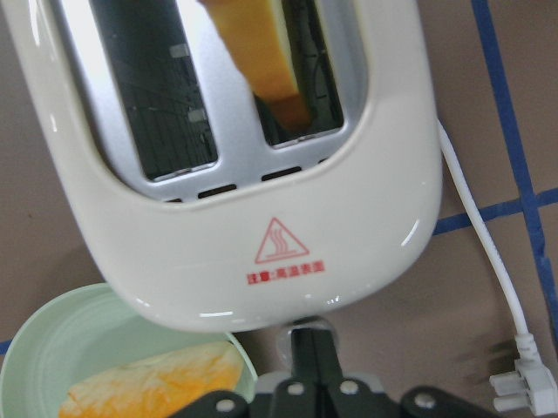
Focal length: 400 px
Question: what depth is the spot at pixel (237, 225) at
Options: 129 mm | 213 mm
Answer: 129 mm

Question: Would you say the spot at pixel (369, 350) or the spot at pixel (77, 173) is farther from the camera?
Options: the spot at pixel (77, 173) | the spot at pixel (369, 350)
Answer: the spot at pixel (369, 350)

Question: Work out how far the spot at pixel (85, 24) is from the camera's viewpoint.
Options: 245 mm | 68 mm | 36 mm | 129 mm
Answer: 129 mm

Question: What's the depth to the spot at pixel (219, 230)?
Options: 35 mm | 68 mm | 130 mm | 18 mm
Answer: 130 mm

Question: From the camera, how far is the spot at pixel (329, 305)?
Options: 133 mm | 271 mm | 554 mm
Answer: 133 mm

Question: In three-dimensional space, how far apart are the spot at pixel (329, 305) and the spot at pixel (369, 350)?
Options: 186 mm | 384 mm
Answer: 186 mm

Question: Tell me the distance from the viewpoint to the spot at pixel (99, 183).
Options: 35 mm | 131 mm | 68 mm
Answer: 131 mm

